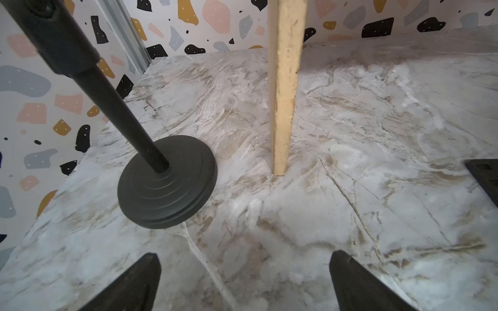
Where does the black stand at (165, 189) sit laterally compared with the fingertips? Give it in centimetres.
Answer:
left 8.4cm
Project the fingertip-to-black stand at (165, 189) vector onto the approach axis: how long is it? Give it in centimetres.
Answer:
8.9cm
